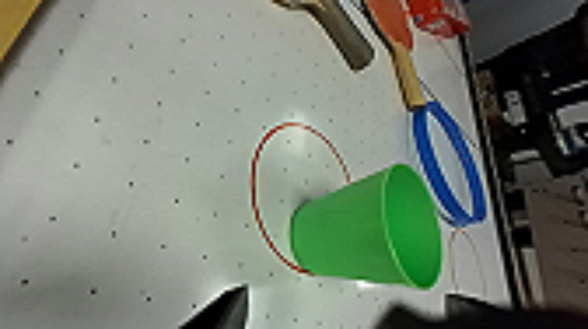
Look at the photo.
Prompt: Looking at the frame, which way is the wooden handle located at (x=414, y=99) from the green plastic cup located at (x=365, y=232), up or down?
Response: up

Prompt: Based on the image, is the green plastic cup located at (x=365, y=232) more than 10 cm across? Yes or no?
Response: No.

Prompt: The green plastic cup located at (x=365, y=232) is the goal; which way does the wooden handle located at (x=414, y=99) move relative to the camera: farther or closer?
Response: closer

